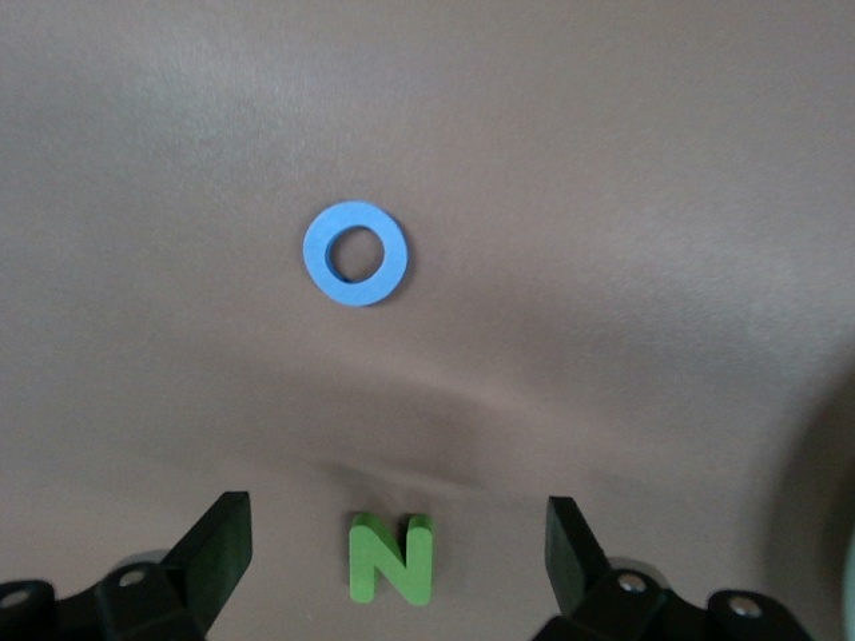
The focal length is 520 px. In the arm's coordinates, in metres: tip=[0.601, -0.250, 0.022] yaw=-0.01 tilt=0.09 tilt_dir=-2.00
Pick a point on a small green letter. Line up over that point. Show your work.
Small green letter: pixel (376, 553)
Going straight down, the gripper lands at: (405, 485)
Offset right in the image ≈ -0.011 m
Offset up in the image ≈ -0.023 m
Image right, in the arm's axes = (cos(yaw), sin(yaw)) = (cos(-0.01), sin(-0.01)) = (1.000, -0.010)
Image up, in the arm's axes = (-sin(yaw), cos(yaw)) = (0.010, 1.000)
Move = offset right × image right + offset up × image up = -0.011 × (1.000, -0.010) + (-0.023) × (0.010, 1.000) = (-0.011, -0.023) m
New position = tip + move = (0.601, -0.250) + (-0.011, -0.023) = (0.590, -0.273) m
Length of the move = √((-0.011)² + (-0.023)²) = 0.025 m
Lined up already (within 0.02 m)? 0.025 ≥ 0.02, so no
